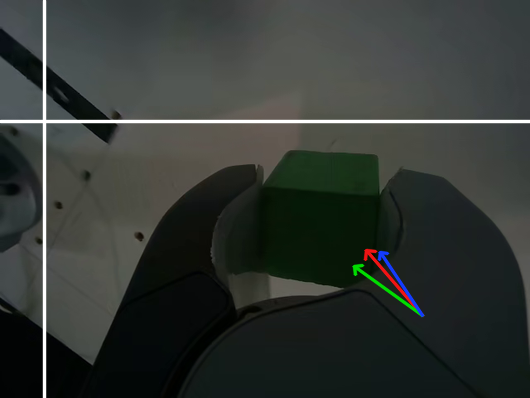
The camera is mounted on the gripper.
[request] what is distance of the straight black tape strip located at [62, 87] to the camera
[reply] That's 0.24 m.
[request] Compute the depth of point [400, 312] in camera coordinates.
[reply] About 0.06 m from the camera.
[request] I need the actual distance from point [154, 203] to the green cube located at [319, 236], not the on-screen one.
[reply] Approximately 0.19 m.
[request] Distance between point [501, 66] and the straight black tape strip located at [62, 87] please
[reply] The distance is about 0.28 m.
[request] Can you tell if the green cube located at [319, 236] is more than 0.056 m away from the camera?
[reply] Yep
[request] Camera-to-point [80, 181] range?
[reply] That's 0.27 m.
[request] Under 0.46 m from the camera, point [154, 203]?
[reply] Yep
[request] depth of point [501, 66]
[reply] 0.17 m from the camera.
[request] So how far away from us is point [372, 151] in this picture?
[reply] About 0.20 m from the camera.
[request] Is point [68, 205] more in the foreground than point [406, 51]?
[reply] Nope
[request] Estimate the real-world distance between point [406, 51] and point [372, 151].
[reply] roughly 0.06 m
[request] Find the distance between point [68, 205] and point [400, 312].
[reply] ~0.31 m
